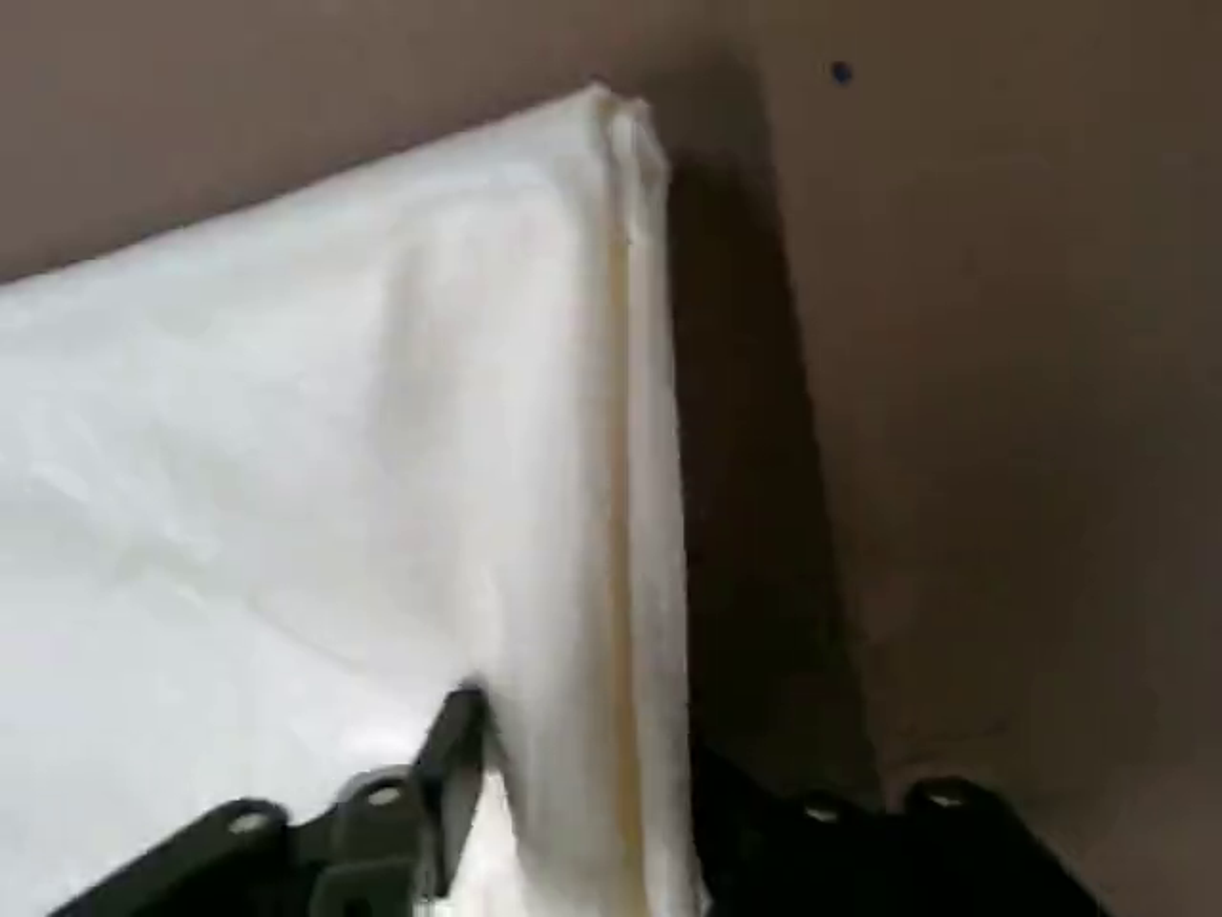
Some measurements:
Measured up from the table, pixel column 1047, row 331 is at 0mm.
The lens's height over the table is 120mm.
